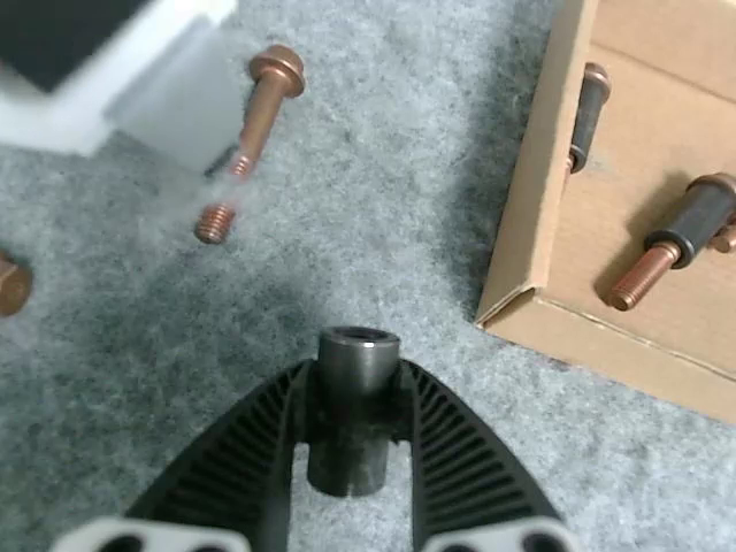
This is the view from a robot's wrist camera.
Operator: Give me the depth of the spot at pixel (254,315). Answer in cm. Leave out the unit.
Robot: 16.0
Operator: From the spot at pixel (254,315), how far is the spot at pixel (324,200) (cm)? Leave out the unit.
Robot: 4.7
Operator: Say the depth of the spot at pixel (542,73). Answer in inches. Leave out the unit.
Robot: 8.4
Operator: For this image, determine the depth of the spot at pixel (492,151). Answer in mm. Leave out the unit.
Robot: 201
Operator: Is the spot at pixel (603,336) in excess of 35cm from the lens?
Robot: nope
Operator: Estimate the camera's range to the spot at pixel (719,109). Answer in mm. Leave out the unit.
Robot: 234
